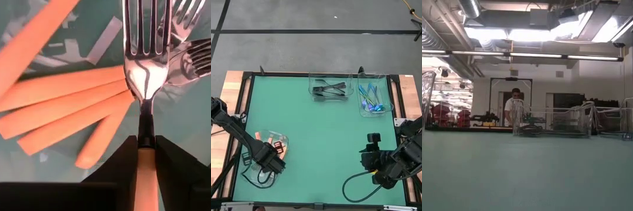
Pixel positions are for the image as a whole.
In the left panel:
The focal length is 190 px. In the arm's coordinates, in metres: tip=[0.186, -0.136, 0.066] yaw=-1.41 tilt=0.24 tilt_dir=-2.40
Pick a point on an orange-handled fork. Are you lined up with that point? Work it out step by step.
Orange-handled fork: pixel (144, 71)
Where the gripper would land: (144, 143)
Error right in the picture ≈ 0.001 m
Error up in the picture ≈ 0.038 m
Picture right, in the arm's axes = (cos(yaw), sin(yaw)) = (cos(-1.41), sin(-1.41)) = (0.160, -0.987)
Picture up, in the arm's axes = (-sin(yaw), cos(yaw)) = (0.987, 0.160)
Move = error right × picture right + error up × picture up = 0.001 × (0.160, -0.987) + 0.038 × (0.987, 0.160) = (0.038, 0.005) m
New position = tip + move = (0.186, -0.136) + (0.038, 0.005) = (0.224, -0.131) m
Length of the move = √(0.038² + 0.005²) = 0.038 m
Lined up (within 0.02 m)? 0.038 ≥ 0.02, so no
